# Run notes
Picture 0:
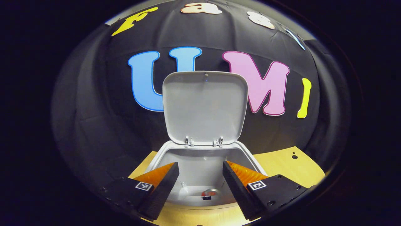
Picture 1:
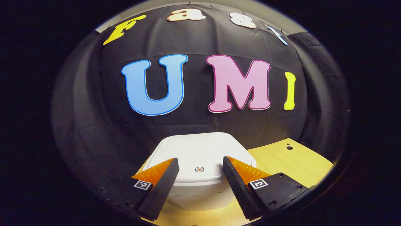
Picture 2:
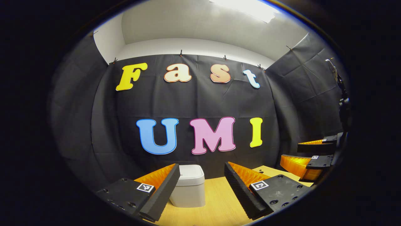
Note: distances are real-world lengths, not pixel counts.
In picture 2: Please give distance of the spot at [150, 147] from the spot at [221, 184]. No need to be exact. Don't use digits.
Six hundred twenty-eight millimetres.
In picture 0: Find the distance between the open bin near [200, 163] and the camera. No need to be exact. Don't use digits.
Two hundred seventy-two millimetres.
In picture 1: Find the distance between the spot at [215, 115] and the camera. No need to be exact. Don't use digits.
Four hundred sixty millimetres.
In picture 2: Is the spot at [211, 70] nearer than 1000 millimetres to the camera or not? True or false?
True.
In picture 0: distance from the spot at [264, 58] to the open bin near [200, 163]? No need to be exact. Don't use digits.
Five hundred forty-one millimetres.
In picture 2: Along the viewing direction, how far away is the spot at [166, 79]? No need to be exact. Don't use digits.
Seven hundred forty-six millimetres.
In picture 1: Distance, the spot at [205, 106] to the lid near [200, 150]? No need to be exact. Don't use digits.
Two hundred seventy-four millimetres.
